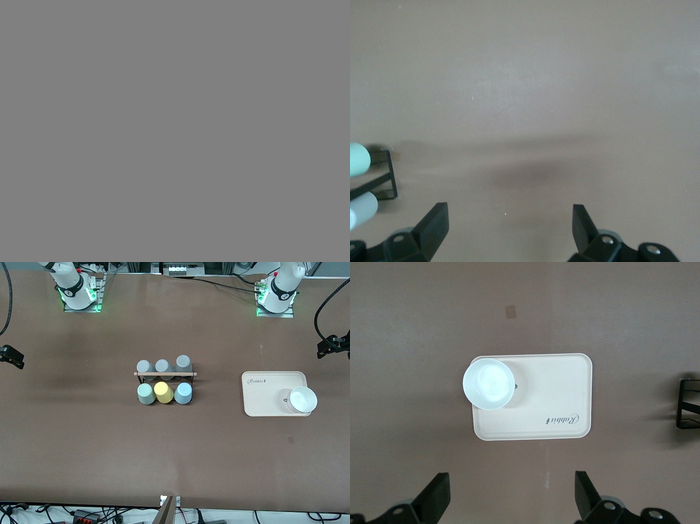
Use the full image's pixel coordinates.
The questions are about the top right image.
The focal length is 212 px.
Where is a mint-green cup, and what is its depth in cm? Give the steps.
Location: (358, 158)
Endpoints: (360, 144), (360, 174)
Span in pixels = 174 - 144 = 30 px
Actual span: about 6.6 cm
Distance = focal length * actual span / span in pixels = 212 * 6.6 / 30 = 46.6 cm
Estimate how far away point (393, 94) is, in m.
0.531
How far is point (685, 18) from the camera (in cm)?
54.2
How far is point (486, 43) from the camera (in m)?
0.527
